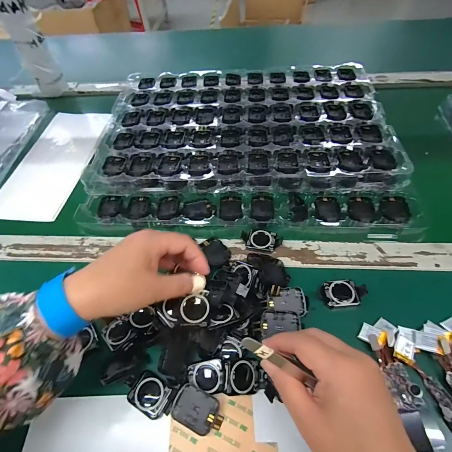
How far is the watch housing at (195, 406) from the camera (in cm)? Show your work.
Endpoints: (174, 399), (215, 421)
Real size ≈ 4.5 cm
Size in pixels = √((215 − 174)² + (421 − 399)²) = 47 px
Focal length ≈ 280 px
Depth = focal length × real size ÷ size in pixels = 280 × 4.5 ÷ 47 = 26.8 cm
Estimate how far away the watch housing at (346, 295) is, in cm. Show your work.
Endpoints: (320, 295), (367, 291)
Real size ≈ 5.6 cm
Size in pixels = √((367 − 320)² + (295 − 291)²) = 47 px
Depth = focal length × real size ÷ size in pixels = 280 × 5.6 ÷ 47 = 33.4 cm
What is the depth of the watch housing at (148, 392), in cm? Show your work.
Endpoints: (134, 384), (168, 410)
Real size ≈ 4.3 cm
Size in pixels = √((168 − 134)² + (410 − 384)²) = 43 px
Depth = focal length × real size ÷ size in pixels = 280 × 4.3 ÷ 43 = 28.0 cm
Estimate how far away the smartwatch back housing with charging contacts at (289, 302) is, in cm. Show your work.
Endpoints: (266, 302), (307, 302)
Real size ≈ 4.6 cm
Size in pixels = 307 − 266 = 41 px
Depth = focal length × real size ÷ size in pixels = 280 × 4.6 ÷ 41 = 31.4 cm
